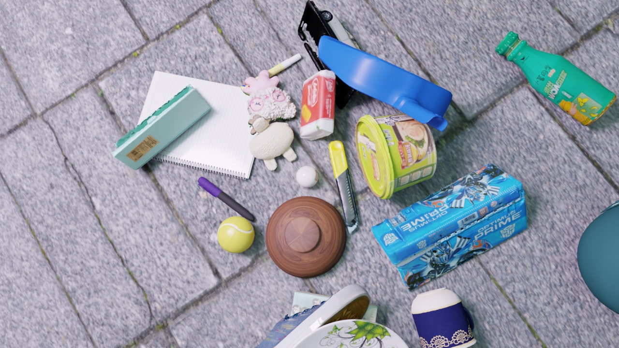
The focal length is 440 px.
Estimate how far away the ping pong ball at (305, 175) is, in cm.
80.7
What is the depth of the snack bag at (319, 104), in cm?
81.2
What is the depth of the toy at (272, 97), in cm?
83.5
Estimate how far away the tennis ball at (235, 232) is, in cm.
78.8
